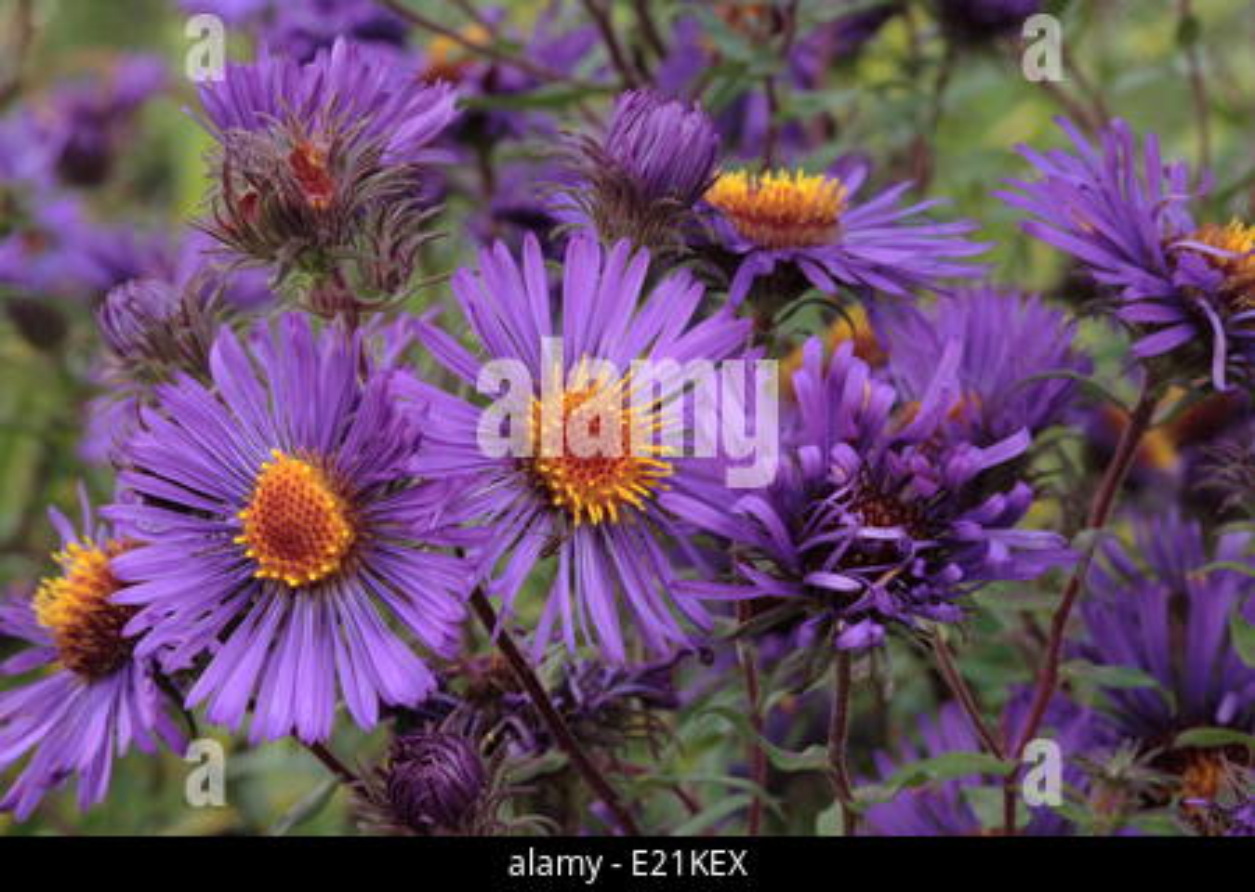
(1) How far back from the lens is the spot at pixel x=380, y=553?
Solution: 214 mm
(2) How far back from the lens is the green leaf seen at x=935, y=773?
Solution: 219 mm
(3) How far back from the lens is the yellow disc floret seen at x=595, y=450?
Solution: 209 mm
